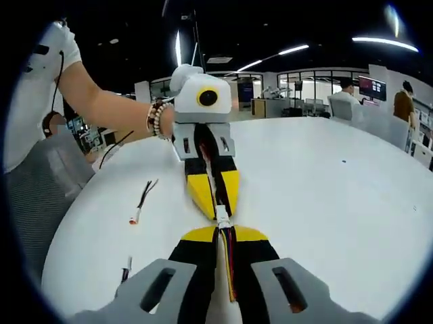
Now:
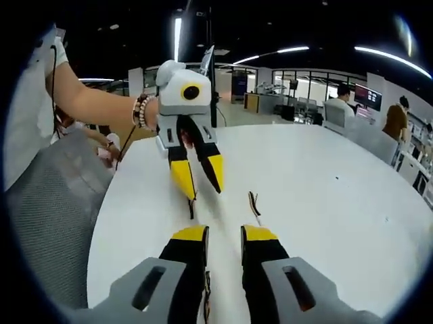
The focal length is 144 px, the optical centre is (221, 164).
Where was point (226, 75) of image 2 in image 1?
[232, 83]
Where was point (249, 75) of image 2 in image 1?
[254, 82]
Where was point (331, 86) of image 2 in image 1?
[336, 84]
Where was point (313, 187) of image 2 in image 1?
[311, 174]
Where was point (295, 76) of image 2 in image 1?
[300, 78]
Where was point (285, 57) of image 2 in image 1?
[286, 58]
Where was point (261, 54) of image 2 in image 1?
[263, 58]
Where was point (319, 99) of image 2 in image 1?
[325, 97]
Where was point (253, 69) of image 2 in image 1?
[258, 75]
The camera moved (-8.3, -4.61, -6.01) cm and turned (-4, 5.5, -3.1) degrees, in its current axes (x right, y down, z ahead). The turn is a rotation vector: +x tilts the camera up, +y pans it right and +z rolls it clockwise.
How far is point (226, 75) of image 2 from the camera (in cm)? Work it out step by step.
In image 1: (232, 83)
Lens distortion: too large to triangulate
Estimated depth ≈ 525.7 cm
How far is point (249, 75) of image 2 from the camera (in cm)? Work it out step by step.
In image 1: (254, 82)
Lens distortion: too large to triangulate
Estimated depth ≈ 533.9 cm
